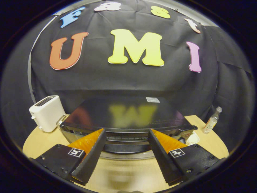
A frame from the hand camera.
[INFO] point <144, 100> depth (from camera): 32.3 cm.
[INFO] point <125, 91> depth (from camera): 52.1 cm.
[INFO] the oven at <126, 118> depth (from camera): 20.6 cm.
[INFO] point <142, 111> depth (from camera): 24.0 cm.
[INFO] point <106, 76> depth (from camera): 48.4 cm.
